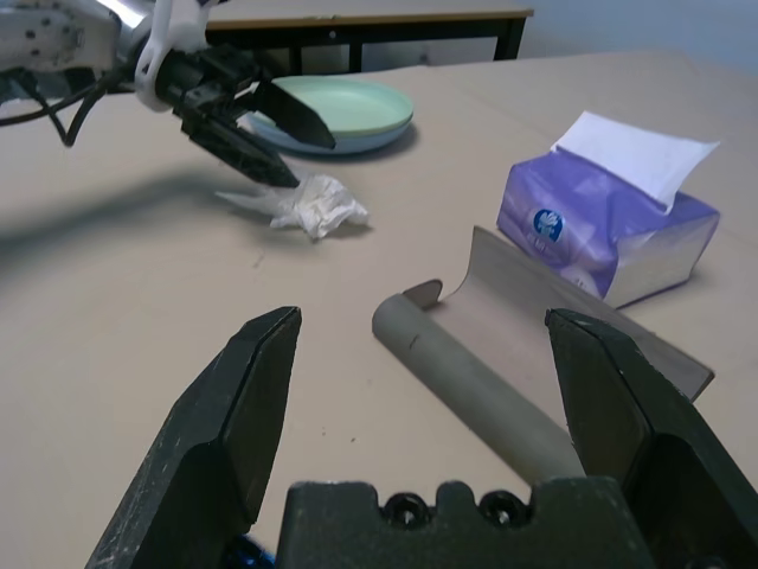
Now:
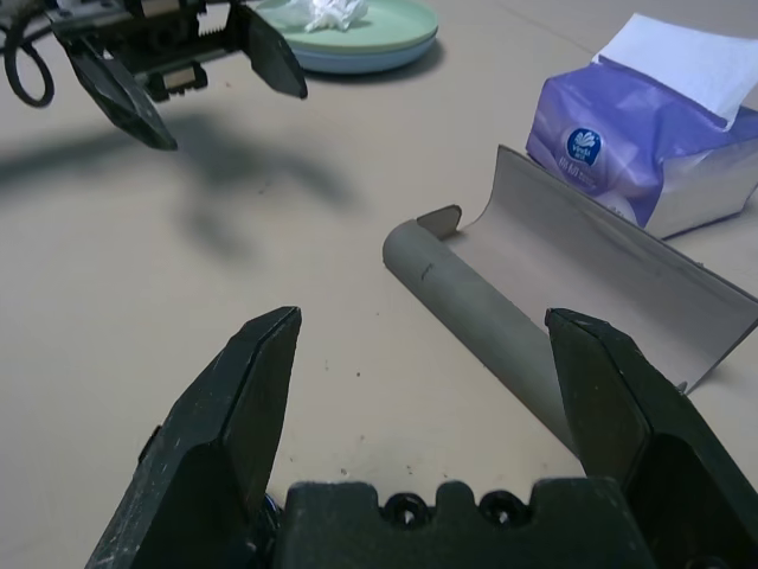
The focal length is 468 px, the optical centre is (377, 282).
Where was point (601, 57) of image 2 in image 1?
[558, 147]
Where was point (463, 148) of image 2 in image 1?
[440, 224]
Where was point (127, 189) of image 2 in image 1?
[127, 263]
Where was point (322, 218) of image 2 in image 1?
[314, 291]
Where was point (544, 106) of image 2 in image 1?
[511, 188]
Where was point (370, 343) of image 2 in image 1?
[363, 409]
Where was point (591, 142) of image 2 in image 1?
[554, 222]
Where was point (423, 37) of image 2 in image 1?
[399, 122]
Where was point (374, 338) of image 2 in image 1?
[367, 405]
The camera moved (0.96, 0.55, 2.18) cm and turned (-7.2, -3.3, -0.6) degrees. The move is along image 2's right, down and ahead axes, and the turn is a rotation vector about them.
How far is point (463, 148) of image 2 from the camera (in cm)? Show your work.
Match in image 1: (440, 224)
Lens distortion: small
With the camera's turn undone = (440, 224) rotated by (7.2, 3.3, 0.6) degrees = (471, 163)
Parallax in y = 163 - 148 = 15 px
Pixels from centre = 163 - 282 = -119 px
Depth = (focal length * move down - pixels from centre * move ahead) / parallax = (468 * 0.55 - (-119) * 2.18) / 15 = (257.4 - (-259.42)) / 15 = 516.82 / 15 = 34.5 cm
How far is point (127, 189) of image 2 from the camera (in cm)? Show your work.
Match in image 1: (127, 263)
Lens distortion: small
With the camera's turn undone = (127, 263) rotated by (7.2, 3.3, 0.6) degrees = (158, 202)
Parallax in x = 158 - 127 = 31 px
Pixels from centre = 158 - 377 = -219 px
Depth = (focal length * move right - pixels from centre * move ahead) / parallax = (468 * 0.96 - (-219) * 2.18) / 31 = (449.28 - (-477.42)) / 31 = 926.7 / 31 = 29.9 cm
